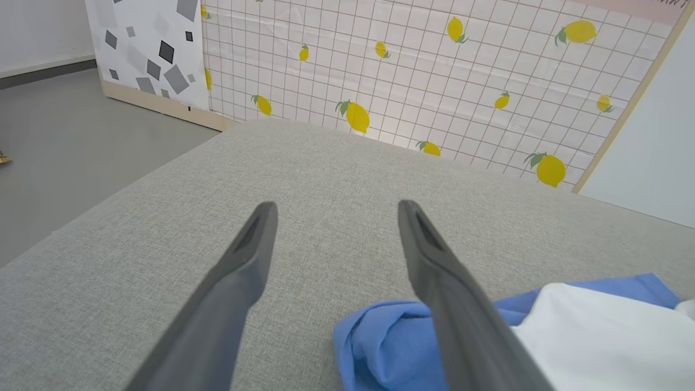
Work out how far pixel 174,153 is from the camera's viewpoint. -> 96.7 cm
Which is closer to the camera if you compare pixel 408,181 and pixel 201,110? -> pixel 408,181
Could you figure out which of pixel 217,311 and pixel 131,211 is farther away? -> pixel 131,211
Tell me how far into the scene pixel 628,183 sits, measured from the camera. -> 92.7 cm
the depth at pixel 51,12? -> 118.6 cm
